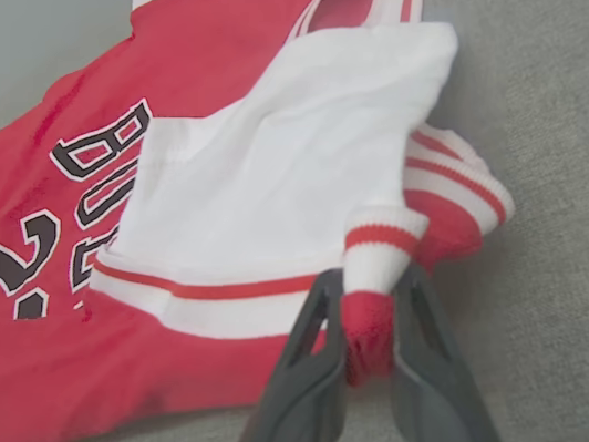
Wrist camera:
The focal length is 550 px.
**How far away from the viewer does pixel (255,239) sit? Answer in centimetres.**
16

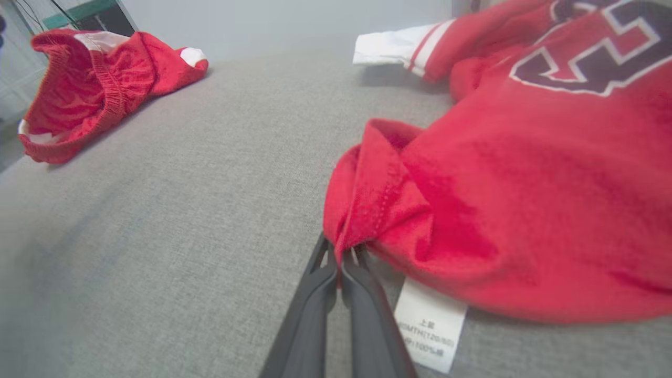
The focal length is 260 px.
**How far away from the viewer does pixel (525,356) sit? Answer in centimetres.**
9

